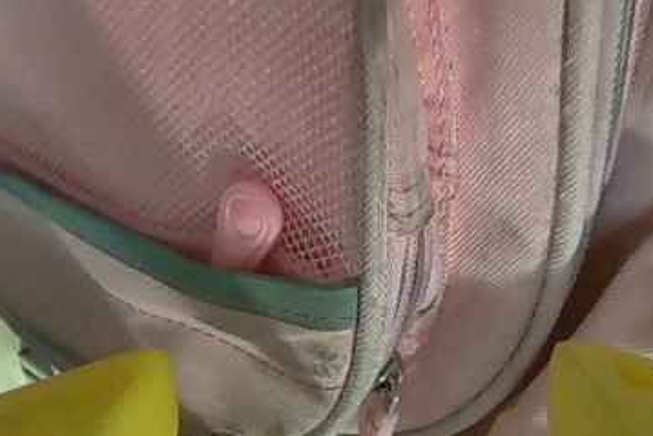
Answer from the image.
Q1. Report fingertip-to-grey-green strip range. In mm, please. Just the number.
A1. 43

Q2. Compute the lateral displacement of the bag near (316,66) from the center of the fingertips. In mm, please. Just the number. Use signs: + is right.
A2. -7

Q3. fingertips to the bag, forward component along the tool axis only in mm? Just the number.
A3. 48

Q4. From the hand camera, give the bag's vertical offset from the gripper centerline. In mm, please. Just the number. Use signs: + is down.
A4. -25

